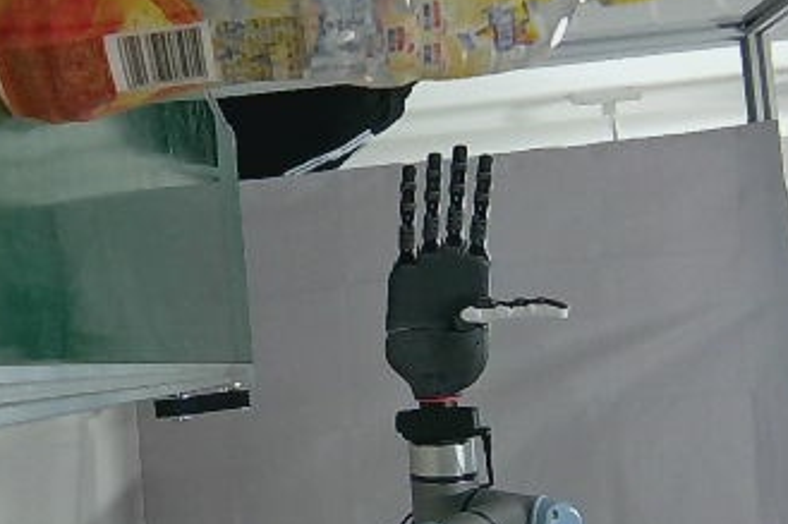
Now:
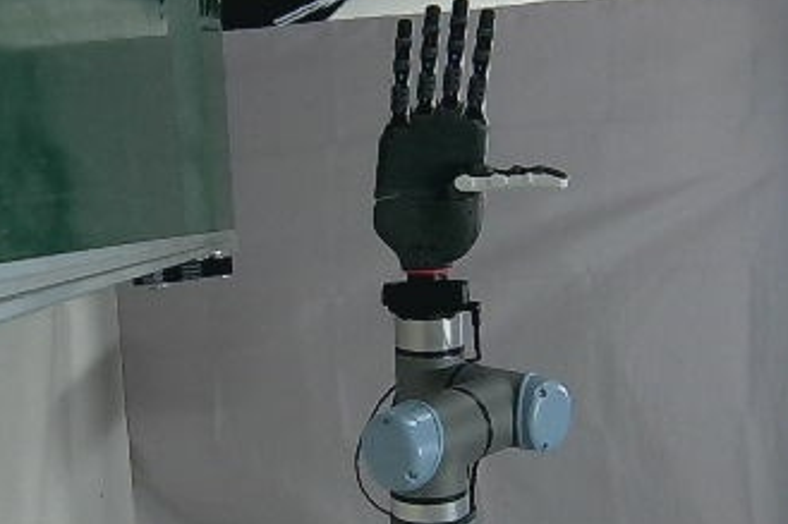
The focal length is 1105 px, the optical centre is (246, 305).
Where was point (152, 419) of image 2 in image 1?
out of view
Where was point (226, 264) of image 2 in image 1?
[244, 397]
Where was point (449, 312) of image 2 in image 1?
[461, 437]
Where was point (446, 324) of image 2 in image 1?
[459, 449]
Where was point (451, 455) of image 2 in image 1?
out of view
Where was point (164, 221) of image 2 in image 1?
[190, 348]
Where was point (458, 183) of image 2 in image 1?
[465, 314]
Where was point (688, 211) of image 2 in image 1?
[687, 341]
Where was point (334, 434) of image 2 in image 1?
out of view
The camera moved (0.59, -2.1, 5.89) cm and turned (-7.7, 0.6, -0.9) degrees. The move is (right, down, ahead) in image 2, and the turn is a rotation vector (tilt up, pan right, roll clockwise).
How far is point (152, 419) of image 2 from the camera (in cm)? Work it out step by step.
Match in image 1: out of view, so can't triangulate
Estimated depth ≈ 157.0 cm
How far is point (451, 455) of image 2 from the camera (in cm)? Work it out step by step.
Match in image 1: out of view, so can't triangulate
Estimated depth ≈ 103.2 cm
